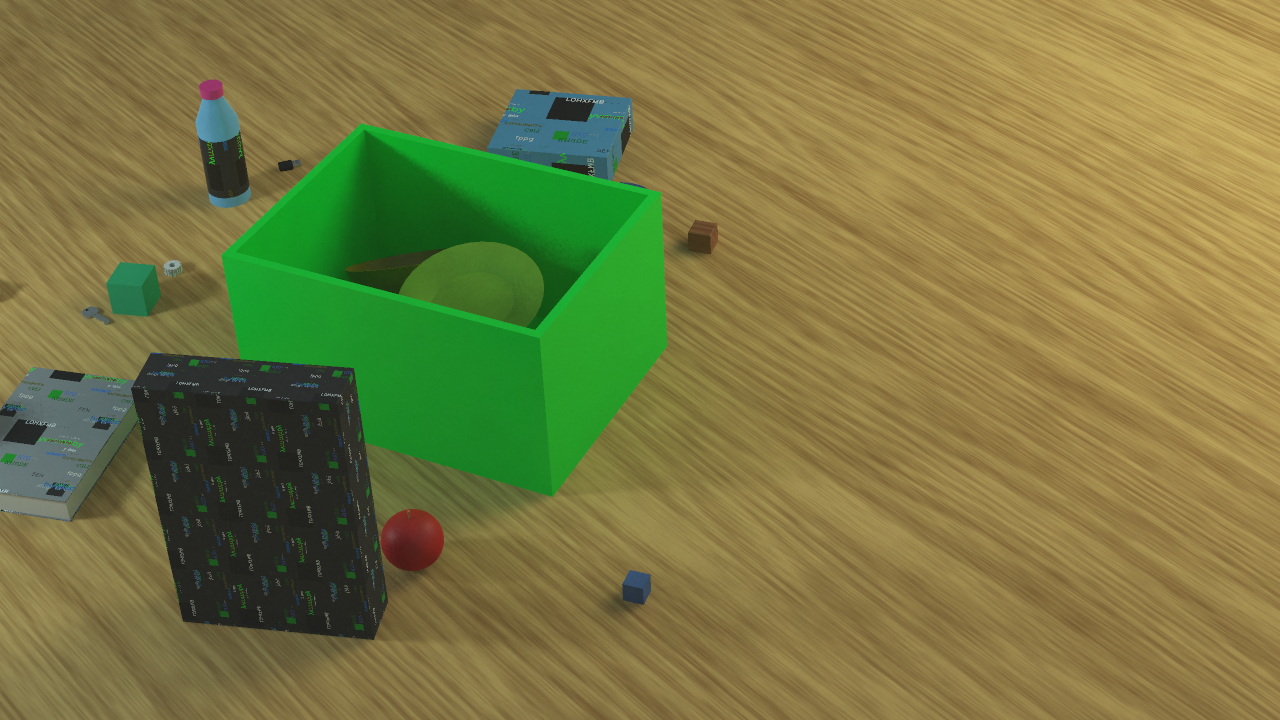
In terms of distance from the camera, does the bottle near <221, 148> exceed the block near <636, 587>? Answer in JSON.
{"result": true}
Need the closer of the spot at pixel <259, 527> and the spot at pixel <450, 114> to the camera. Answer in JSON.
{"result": "spot at pixel <259, 527>"}
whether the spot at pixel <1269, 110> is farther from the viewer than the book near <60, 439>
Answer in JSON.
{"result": true}
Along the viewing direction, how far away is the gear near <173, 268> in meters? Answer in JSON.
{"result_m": 2.88}
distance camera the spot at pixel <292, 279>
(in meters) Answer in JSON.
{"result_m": 2.50}
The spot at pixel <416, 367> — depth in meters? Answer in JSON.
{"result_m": 2.49}
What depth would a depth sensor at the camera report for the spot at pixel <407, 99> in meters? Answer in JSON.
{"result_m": 3.21}
